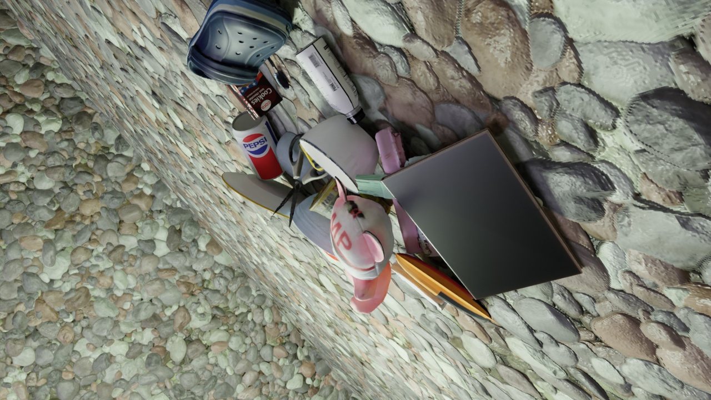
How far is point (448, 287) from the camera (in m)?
0.771
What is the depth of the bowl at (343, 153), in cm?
72.0
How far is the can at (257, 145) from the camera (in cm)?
98.8
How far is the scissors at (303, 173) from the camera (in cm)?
87.2
